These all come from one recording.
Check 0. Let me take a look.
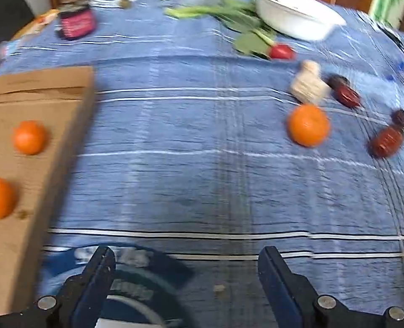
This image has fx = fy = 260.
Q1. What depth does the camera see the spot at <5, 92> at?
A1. It's roughly 9.0 inches from the lens.

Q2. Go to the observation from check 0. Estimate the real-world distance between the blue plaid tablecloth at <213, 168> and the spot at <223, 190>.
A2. Just about 0.8 inches.

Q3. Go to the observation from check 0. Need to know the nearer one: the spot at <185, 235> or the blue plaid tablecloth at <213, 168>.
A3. Closer: the spot at <185, 235>

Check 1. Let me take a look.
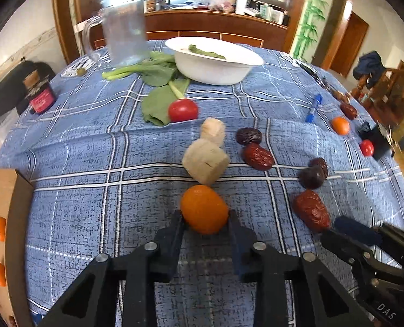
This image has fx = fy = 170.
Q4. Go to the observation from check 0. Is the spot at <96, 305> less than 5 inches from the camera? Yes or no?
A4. yes

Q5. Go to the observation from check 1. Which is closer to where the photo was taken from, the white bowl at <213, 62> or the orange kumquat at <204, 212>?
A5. the orange kumquat

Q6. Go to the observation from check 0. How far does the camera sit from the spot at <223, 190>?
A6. Depth: 7.3 inches.

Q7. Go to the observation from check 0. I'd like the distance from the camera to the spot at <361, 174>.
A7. Around 7.8 inches.

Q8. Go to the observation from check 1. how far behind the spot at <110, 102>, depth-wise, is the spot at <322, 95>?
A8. by 2.4 inches

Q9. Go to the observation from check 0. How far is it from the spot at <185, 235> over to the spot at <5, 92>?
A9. Around 10.4 inches.

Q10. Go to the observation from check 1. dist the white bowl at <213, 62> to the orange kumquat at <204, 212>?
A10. Around 7.0 inches, point to point.

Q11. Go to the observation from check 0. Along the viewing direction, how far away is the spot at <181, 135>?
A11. Roughly 8.5 inches from the viewpoint.

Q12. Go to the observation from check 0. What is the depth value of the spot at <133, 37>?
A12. I'd say 13.0 inches.

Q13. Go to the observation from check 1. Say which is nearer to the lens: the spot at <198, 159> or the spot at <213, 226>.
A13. The closer one is the spot at <213, 226>.

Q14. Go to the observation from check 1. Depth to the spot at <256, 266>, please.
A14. The camera is 2.5 inches from the spot at <256, 266>.

